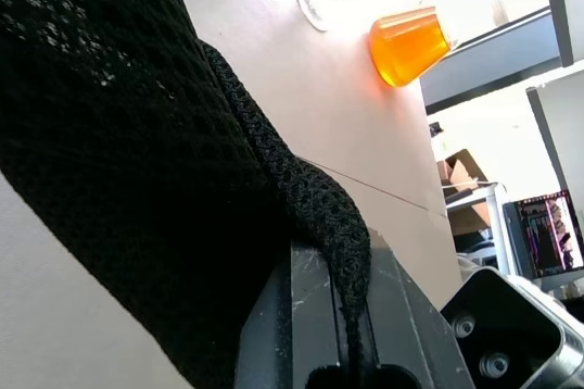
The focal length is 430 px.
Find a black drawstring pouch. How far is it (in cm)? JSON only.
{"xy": [128, 134], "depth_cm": 6.4}
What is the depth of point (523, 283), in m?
0.143
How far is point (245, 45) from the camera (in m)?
0.342
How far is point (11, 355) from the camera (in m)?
0.155
